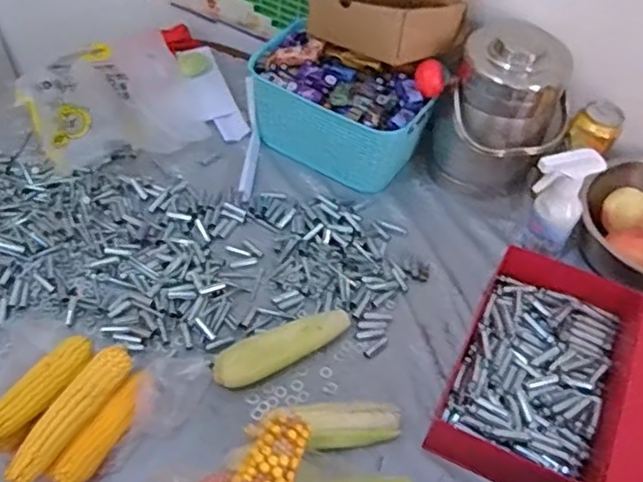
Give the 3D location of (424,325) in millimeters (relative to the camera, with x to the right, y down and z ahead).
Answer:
(140, 120, 881)

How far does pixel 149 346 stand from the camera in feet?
2.631

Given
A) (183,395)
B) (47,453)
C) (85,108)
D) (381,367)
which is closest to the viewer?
(47,453)

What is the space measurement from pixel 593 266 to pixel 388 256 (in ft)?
0.964

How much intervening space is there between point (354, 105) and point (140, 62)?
0.399 m

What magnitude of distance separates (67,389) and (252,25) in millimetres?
803

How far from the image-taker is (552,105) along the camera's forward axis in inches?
38.07

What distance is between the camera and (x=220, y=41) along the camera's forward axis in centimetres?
127.9

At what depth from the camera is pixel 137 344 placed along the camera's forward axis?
0.801m

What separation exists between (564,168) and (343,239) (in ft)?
0.998

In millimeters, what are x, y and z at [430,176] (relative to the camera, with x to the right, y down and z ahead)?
(176, -102, 1080)

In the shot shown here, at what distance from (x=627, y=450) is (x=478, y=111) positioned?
496 millimetres

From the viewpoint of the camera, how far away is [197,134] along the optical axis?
3.456 feet

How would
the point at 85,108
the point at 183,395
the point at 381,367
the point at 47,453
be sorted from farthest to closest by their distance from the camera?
the point at 85,108
the point at 381,367
the point at 183,395
the point at 47,453

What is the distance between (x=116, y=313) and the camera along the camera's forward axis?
83.0 cm

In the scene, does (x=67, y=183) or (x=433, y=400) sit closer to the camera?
(x=433, y=400)

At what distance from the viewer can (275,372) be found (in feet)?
2.611

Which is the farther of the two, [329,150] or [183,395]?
[329,150]

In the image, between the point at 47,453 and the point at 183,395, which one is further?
the point at 183,395

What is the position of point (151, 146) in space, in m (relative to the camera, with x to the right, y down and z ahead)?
(-0.277, -0.151, 1.001)

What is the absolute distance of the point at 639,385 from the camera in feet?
2.522

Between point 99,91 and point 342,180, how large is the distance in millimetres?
422

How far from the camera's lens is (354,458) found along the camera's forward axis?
2.419 feet
